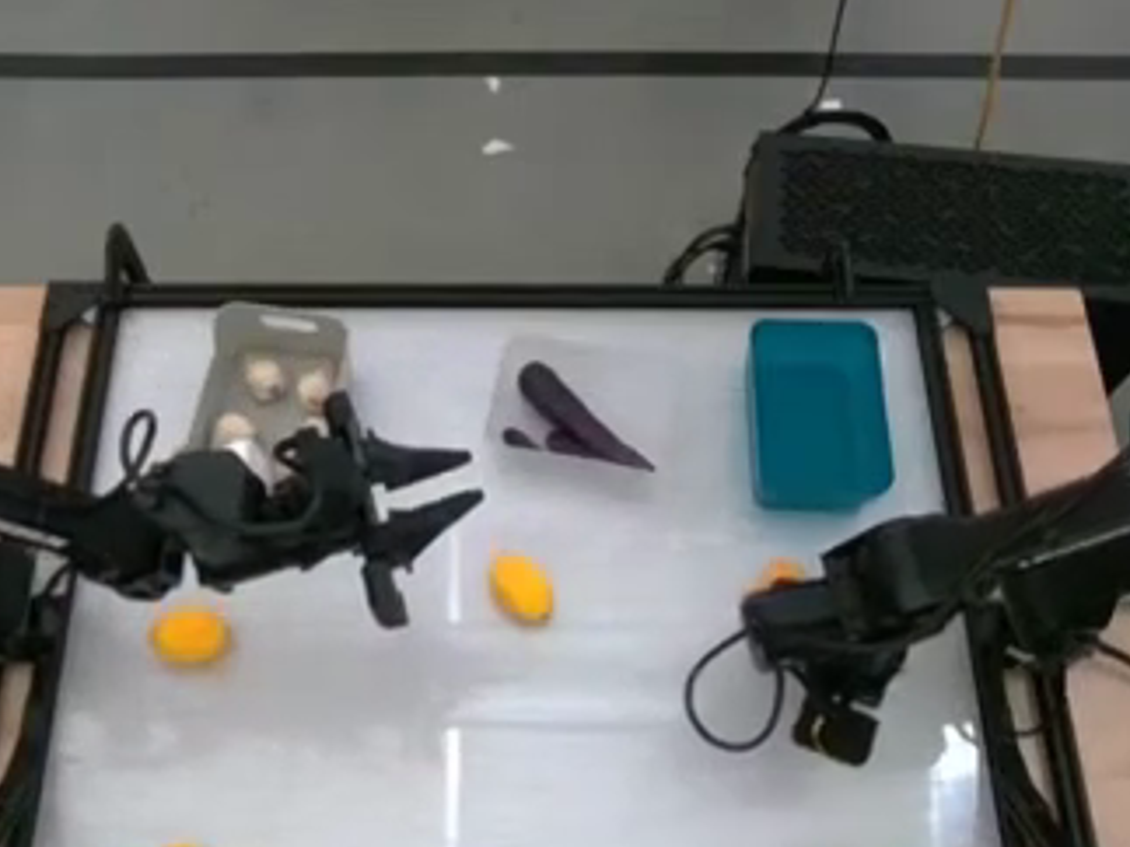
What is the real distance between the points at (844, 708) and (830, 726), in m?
0.019
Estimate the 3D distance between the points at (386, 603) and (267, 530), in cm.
10.9
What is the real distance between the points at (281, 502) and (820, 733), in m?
0.454
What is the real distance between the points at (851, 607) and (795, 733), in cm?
14.9
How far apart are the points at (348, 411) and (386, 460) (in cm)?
4.9
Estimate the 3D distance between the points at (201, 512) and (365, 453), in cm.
15.0
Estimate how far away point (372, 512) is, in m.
0.827
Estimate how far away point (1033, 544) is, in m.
0.711
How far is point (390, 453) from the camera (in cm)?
83.1
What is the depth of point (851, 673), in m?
0.896
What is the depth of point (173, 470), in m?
0.746
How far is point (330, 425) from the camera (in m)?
0.838
